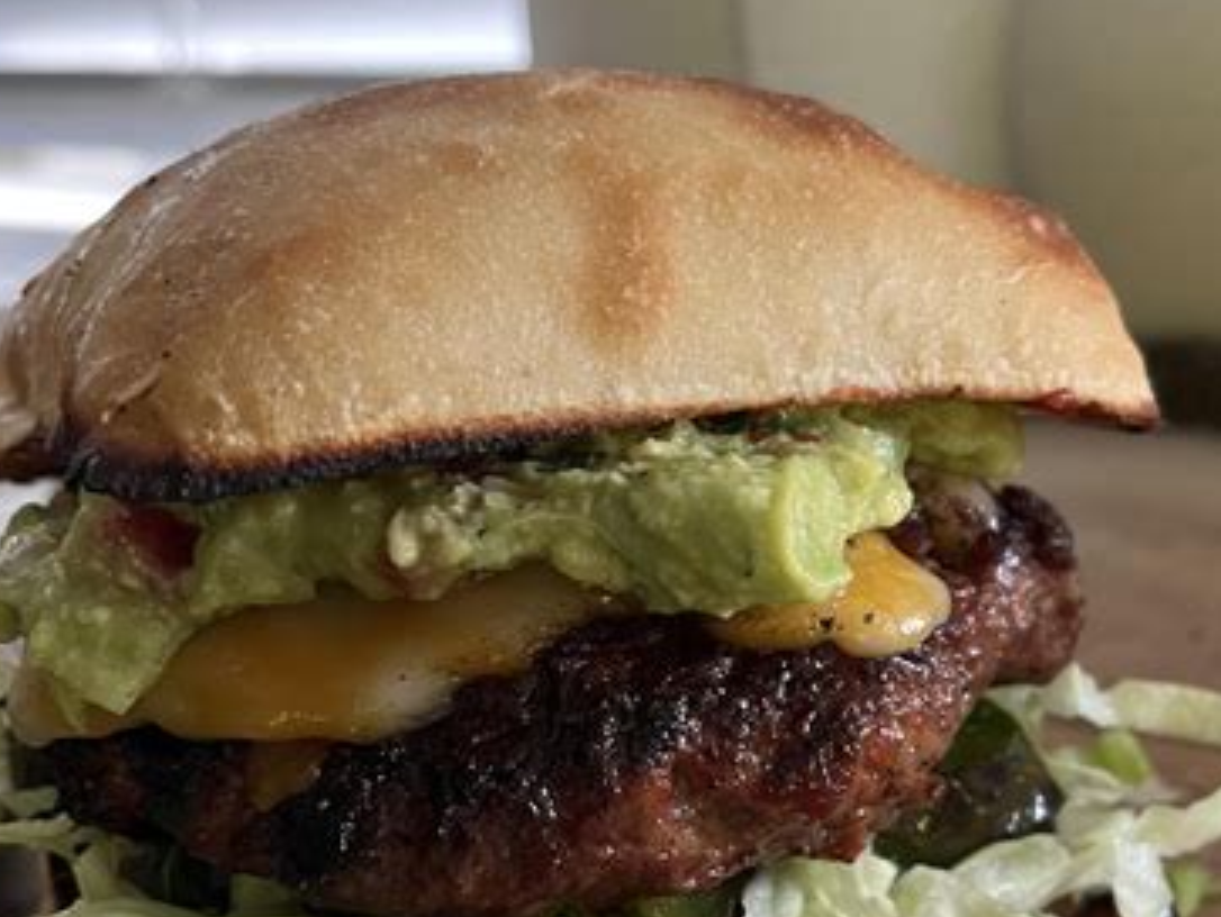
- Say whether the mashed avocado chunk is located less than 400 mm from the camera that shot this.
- Yes.
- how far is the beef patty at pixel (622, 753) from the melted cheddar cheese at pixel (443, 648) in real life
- 19 mm.
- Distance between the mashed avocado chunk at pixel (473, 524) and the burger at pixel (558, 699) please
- 20 mm.
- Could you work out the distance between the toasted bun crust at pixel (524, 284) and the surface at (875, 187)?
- 40 mm.
